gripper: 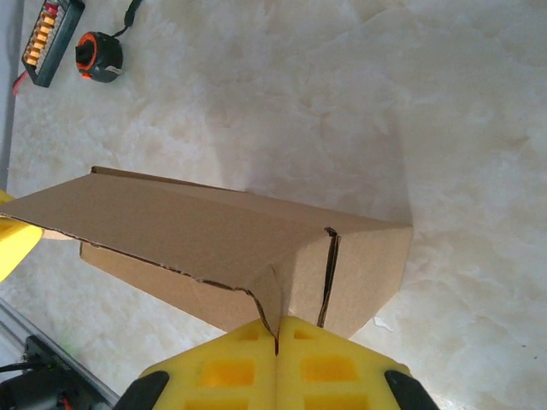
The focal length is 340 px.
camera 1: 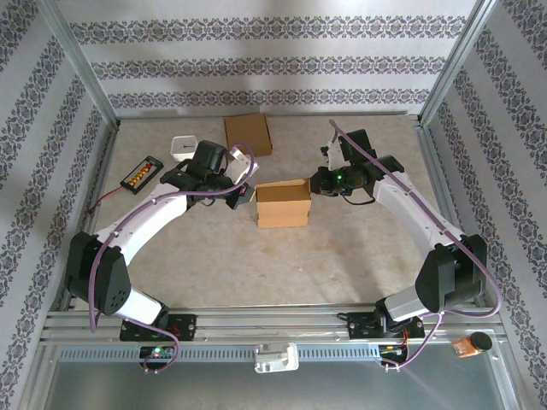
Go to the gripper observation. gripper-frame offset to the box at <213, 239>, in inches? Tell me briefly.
0.7 in to the left, 0.7 in up and 0.8 in forward in the hand's frame.
